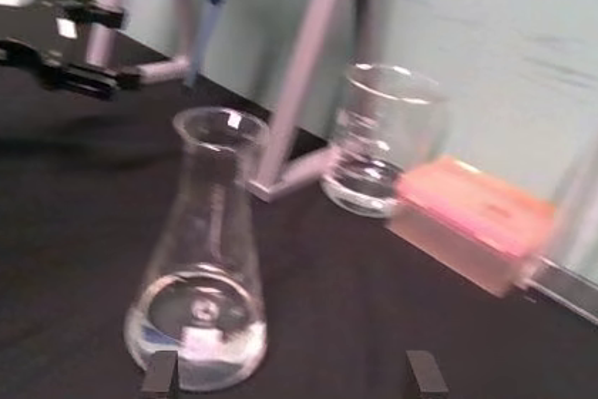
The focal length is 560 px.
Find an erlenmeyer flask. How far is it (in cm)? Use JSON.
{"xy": [201, 261], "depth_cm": 29.3}
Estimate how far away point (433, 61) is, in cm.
52.6
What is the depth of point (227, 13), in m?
0.701
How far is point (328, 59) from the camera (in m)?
0.609
